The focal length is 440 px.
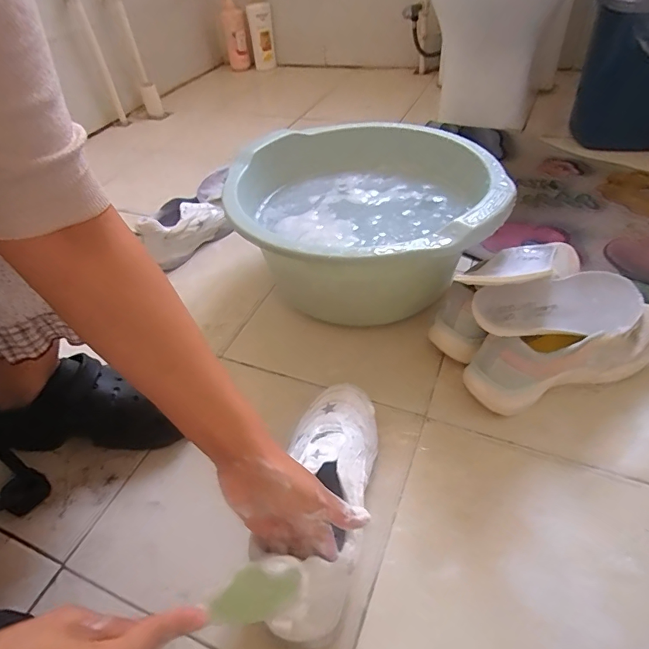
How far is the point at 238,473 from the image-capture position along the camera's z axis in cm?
34.7

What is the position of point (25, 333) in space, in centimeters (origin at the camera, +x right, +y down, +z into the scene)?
(-28.8, 0.9, 42.4)

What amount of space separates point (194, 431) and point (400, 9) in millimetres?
1584

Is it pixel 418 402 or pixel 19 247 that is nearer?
pixel 19 247

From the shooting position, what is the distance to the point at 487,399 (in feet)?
1.68

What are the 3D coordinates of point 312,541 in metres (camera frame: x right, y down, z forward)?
(-0.010, 0.181, 0.367)

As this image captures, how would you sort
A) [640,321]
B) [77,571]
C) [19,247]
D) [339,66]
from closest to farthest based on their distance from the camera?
[19,247] → [77,571] → [640,321] → [339,66]

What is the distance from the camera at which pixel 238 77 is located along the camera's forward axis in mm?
1766

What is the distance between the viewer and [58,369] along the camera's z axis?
0.52m

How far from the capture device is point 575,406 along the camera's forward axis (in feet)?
1.77

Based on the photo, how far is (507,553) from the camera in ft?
1.43

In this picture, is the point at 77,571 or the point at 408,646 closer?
the point at 408,646

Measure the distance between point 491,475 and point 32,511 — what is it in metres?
0.52

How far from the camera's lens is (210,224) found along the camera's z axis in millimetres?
844

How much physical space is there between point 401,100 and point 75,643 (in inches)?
67.79

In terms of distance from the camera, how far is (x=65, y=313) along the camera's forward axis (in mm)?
315

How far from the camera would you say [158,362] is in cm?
32.3

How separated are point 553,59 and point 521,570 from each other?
1.44 m

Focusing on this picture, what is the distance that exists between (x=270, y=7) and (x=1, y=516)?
179.9 cm

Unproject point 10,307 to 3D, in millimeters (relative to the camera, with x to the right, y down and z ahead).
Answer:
(-286, -16, 400)

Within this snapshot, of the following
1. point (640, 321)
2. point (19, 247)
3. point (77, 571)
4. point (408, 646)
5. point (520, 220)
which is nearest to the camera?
point (19, 247)

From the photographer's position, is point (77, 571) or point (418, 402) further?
point (418, 402)

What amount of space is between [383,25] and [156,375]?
1613mm
